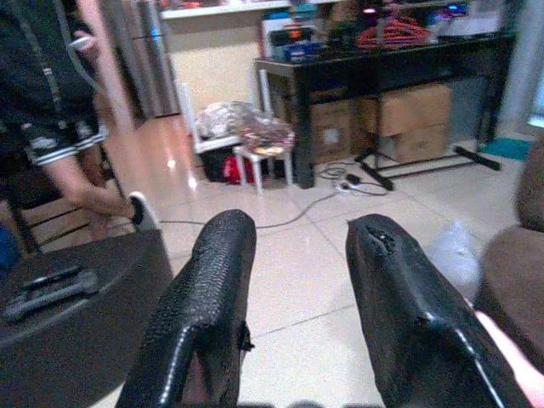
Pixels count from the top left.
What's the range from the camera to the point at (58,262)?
About 1026mm.
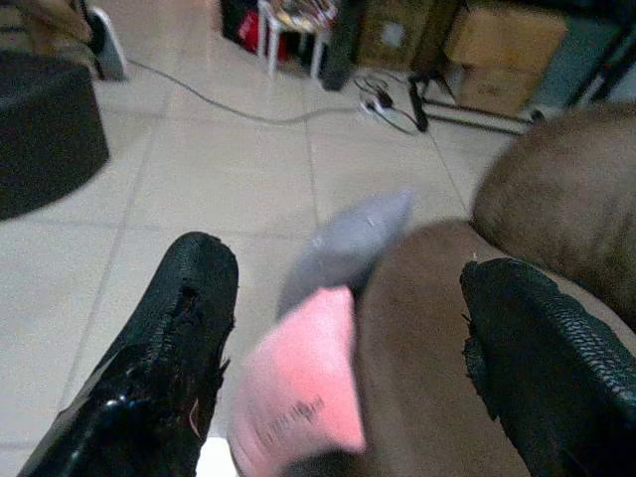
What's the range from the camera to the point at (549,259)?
About 717mm.
